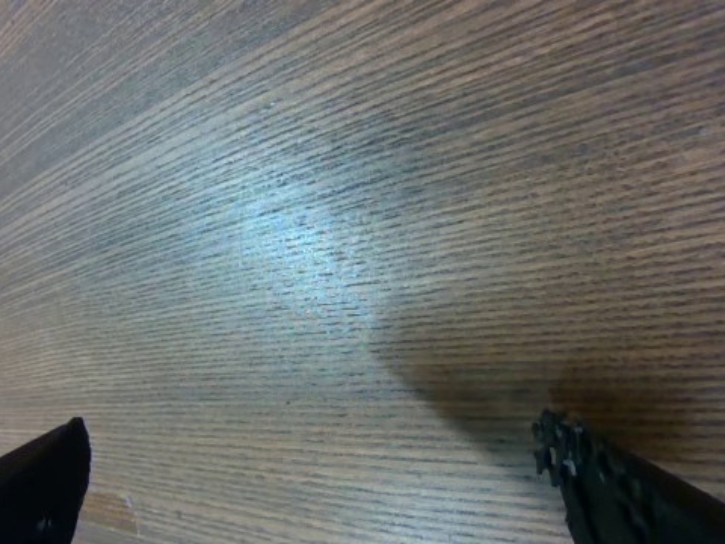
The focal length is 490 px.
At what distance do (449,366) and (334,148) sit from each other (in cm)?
6.3

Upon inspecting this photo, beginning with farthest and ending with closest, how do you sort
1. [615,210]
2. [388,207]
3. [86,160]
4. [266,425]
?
[86,160] → [266,425] → [388,207] → [615,210]

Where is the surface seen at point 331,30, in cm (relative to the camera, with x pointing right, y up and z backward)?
(-0.8, 6.2, -12.5)

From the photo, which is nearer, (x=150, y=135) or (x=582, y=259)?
(x=582, y=259)

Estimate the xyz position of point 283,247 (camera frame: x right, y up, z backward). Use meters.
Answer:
(-0.023, 0.007, -0.141)

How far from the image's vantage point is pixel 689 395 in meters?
0.10

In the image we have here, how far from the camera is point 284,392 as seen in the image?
14.8 cm

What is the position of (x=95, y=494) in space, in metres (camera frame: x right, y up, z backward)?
(-0.120, -0.101, -0.211)

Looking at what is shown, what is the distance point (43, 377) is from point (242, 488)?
128 mm

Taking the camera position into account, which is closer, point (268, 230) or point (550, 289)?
point (550, 289)

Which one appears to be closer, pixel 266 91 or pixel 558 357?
pixel 558 357

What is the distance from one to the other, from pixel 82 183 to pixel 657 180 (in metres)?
0.19

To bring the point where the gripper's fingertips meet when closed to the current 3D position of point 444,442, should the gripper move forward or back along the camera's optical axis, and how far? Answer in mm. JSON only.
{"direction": "forward", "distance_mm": 30}

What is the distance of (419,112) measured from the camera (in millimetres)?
117

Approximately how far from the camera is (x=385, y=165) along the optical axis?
122mm

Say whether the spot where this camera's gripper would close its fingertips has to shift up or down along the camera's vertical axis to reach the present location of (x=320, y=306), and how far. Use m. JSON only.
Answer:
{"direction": "up", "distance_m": 0.025}

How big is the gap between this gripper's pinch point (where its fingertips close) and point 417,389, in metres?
0.04

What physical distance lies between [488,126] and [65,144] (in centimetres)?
16.8

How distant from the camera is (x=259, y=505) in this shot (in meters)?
0.16

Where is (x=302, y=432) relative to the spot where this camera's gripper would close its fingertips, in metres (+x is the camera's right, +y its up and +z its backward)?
(-0.011, -0.014, -0.052)

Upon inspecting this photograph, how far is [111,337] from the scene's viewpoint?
19.0 cm

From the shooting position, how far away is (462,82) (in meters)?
0.11

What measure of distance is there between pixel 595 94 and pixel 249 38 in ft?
0.30

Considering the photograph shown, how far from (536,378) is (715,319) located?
0.114 ft

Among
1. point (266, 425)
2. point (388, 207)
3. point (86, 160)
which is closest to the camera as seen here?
point (388, 207)

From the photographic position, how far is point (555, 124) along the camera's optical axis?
4.07 inches

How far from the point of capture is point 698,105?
0.301ft
